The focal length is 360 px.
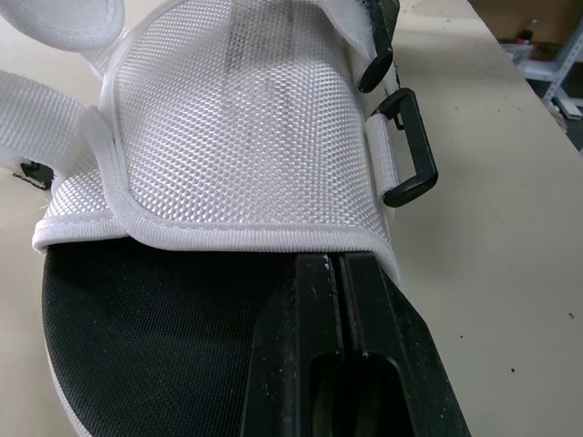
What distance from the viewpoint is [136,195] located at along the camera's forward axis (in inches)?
3.88

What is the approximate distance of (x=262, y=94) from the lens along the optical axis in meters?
0.104

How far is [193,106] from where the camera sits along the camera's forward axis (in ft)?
0.352

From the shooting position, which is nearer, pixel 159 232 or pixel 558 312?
pixel 159 232

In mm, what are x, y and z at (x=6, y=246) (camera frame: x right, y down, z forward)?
(-96, 9, 118)

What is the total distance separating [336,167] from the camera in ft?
0.318

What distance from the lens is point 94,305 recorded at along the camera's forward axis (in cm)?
10.4

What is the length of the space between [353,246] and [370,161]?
0.136 ft

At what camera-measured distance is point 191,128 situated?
10.3 cm

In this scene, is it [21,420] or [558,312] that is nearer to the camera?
[21,420]

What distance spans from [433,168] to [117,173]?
3.58 inches

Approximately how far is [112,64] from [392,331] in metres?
0.136

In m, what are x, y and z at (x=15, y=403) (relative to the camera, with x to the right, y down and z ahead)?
(-0.070, 0.046, 0.089)

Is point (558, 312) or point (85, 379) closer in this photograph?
point (85, 379)

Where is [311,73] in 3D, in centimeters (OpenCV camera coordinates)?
(0.6, -4.5, 10.8)

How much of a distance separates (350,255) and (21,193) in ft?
0.443

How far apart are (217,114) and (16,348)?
8.5cm

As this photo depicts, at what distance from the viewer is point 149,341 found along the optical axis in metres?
0.095

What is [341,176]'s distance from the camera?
3.80 inches

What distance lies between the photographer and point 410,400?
0.175 feet

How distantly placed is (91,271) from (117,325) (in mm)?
23
